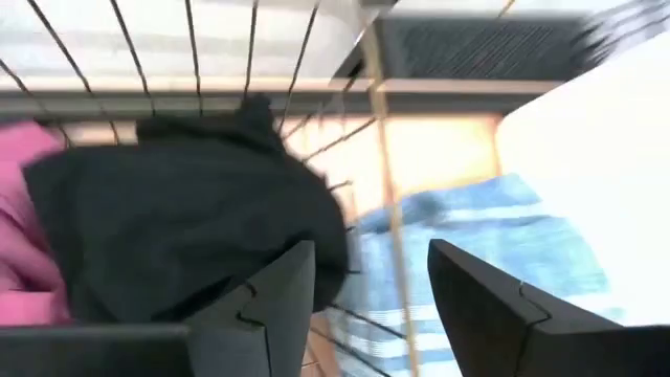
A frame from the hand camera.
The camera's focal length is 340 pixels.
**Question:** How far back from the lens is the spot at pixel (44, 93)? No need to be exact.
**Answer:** ~22 centimeters

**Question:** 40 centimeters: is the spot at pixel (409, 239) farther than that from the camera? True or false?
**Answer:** false

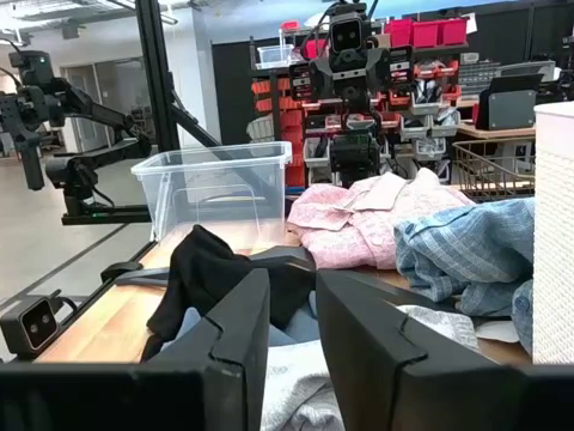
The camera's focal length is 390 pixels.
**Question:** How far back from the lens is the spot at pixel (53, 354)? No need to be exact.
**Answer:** ~33 centimeters

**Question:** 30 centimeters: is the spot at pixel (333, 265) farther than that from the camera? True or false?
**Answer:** true

